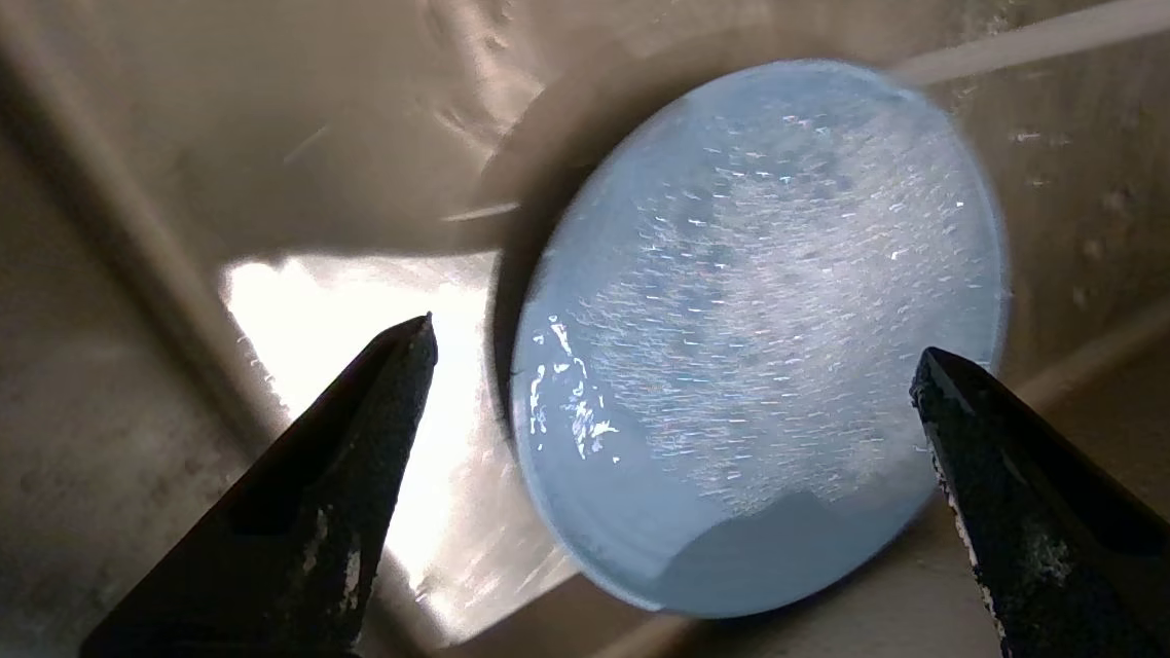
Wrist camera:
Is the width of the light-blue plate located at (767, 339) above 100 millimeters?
yes

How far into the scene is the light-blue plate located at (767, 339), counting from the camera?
around 240 millimeters

